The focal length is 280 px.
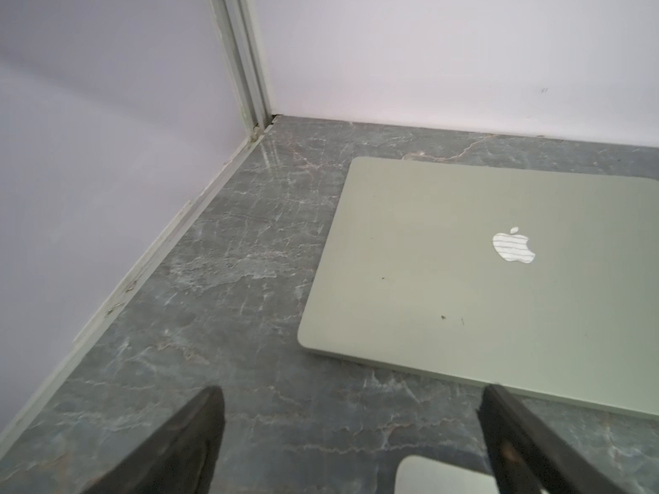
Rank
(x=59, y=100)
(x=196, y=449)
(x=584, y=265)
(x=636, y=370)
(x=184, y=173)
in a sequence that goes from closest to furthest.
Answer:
1. (x=196, y=449)
2. (x=636, y=370)
3. (x=584, y=265)
4. (x=59, y=100)
5. (x=184, y=173)

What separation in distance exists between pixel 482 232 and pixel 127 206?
343mm

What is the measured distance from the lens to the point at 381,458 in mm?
156

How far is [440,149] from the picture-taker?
0.340 meters

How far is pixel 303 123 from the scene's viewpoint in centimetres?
41.1

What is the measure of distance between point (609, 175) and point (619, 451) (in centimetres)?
26.7

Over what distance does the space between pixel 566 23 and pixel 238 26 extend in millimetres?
391

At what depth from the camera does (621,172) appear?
0.938 ft

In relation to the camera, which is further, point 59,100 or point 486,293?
point 59,100

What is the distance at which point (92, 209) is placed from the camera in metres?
0.268

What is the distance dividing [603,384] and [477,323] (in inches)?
2.85

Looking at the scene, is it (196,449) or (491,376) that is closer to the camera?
(196,449)

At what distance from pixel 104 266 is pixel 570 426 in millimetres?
373

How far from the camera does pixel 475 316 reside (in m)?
0.188

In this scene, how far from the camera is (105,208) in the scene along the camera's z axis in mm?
278

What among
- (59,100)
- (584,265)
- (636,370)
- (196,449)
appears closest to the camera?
(196,449)

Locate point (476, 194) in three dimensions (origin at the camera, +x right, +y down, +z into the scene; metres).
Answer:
(0.143, -0.047, 0.263)

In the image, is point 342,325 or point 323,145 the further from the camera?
point 323,145

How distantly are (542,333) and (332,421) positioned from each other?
0.145 metres

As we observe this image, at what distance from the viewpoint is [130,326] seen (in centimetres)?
22.6

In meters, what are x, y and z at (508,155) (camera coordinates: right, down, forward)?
(0.213, -0.101, 0.320)

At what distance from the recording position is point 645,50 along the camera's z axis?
0.286m

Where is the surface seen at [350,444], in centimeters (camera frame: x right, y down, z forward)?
(1.3, 10.5, 16.2)
